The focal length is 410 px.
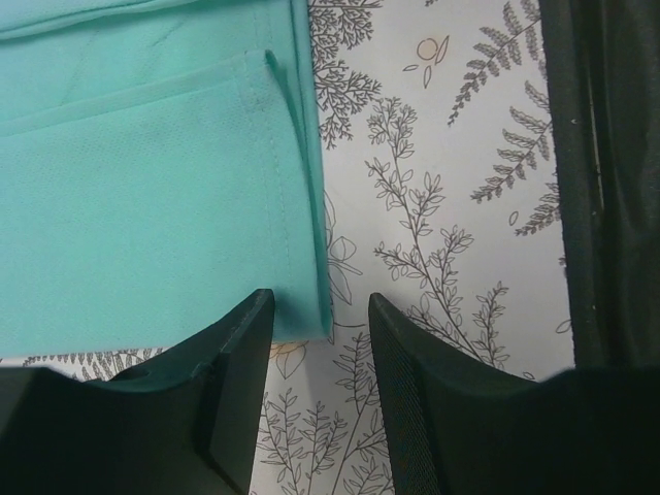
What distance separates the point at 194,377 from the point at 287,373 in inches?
3.87

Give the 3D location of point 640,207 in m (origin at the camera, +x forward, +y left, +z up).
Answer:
(0.137, -0.109, 0.015)

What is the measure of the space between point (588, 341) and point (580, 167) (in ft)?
0.202

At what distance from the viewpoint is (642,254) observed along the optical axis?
0.138 m

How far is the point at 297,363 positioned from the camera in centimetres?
16.2

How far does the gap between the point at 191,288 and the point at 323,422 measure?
0.077 m

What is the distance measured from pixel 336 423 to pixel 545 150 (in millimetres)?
128

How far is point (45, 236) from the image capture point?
17.8 cm

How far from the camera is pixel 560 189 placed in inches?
5.52

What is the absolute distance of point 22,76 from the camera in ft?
0.570

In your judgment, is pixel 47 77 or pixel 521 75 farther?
pixel 47 77

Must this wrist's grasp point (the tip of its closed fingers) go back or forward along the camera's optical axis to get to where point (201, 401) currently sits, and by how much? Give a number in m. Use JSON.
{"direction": "back", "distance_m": 0.085}

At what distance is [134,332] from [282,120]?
0.359ft

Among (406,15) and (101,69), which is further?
(101,69)

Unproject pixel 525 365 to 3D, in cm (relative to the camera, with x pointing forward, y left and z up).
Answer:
(14.7, -7.4, -4.2)

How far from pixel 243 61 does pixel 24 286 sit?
0.462 feet

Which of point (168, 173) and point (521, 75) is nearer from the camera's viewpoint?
point (521, 75)

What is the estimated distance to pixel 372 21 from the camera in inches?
5.78

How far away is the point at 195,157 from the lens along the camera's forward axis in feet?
0.535

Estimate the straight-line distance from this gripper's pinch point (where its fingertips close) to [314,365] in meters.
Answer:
0.030

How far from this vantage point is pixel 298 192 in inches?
6.16

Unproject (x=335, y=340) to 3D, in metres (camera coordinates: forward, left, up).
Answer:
(0.159, -0.005, -0.035)

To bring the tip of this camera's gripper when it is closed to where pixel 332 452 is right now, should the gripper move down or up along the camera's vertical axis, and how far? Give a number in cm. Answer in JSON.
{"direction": "down", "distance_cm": 6.3}

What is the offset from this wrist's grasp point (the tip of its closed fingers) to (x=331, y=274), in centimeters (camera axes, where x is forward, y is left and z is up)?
(0.8, -0.5, 0.9)

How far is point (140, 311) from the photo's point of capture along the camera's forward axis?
173 millimetres
